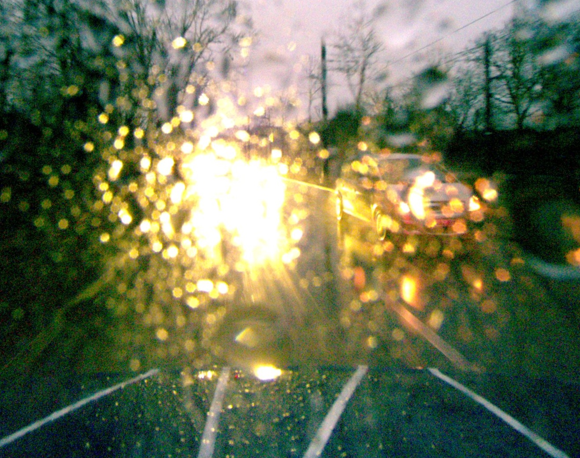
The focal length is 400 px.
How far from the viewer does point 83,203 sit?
9.18m

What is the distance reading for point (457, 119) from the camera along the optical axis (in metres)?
57.9

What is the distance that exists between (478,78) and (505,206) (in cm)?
2972

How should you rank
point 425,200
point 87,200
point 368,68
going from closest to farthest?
point 425,200 < point 87,200 < point 368,68

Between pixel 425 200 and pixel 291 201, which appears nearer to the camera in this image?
pixel 425 200

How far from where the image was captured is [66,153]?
12.9m

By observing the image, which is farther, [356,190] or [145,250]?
[356,190]

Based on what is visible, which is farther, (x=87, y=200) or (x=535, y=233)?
(x=87, y=200)

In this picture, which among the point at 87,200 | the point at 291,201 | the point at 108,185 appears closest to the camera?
the point at 87,200

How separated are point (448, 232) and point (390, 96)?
34.1 metres

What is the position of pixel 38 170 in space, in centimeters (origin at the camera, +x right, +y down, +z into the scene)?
(-669, -148, 978)

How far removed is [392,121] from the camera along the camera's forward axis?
2475 inches

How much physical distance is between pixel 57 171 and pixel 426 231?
9.74m

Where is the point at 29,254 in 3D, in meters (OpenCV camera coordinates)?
(-3.84, 0.41, 5.57)

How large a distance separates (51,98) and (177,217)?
818 cm

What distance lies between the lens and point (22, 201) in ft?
24.1

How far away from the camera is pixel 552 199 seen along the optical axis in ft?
49.1

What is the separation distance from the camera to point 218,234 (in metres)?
16.2

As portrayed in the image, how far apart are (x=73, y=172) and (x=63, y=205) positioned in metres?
3.71

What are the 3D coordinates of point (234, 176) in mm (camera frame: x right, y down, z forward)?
(-2285, -2135, 16159)

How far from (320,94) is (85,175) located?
19985 mm

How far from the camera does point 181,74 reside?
22.5 meters

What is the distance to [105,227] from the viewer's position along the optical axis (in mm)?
8229
